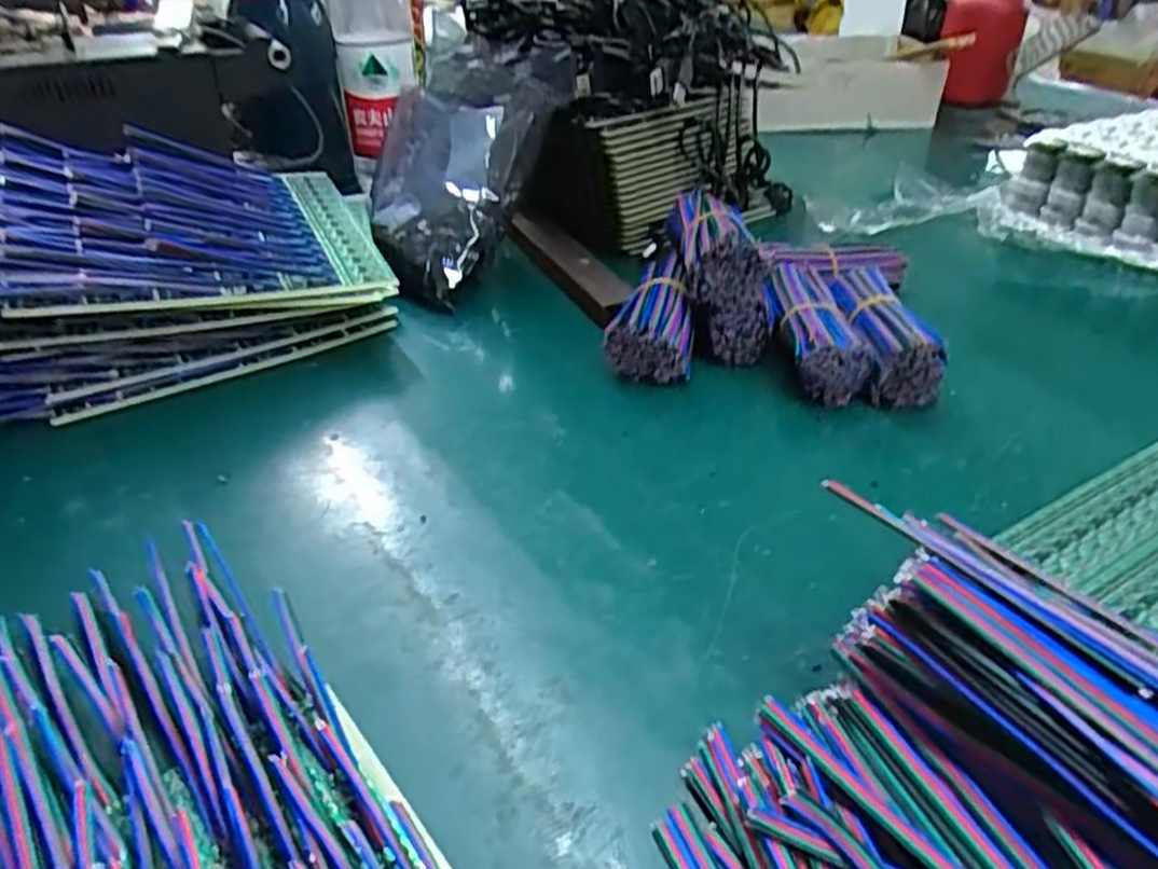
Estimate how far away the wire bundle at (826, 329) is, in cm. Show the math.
Endpoints: (788, 262), (842, 406)
Actual size ≈ 8.9 cm
Apparent size = √((842 − 788)² + (406 − 262)²) = 154 px
Focal length ≈ 800 px
Depth = focal length × actual size / apparent size = 800 × 8.9 / 154 = 46.2 cm
